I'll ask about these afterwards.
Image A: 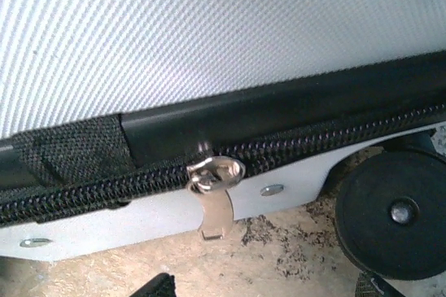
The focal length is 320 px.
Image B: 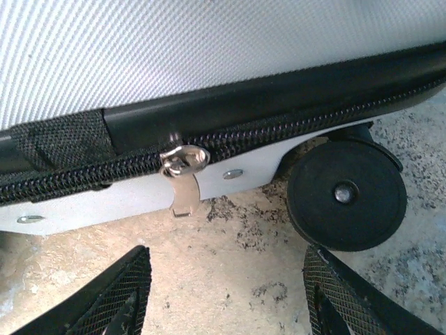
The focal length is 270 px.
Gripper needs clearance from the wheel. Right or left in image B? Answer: Left
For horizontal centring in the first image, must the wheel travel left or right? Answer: Left
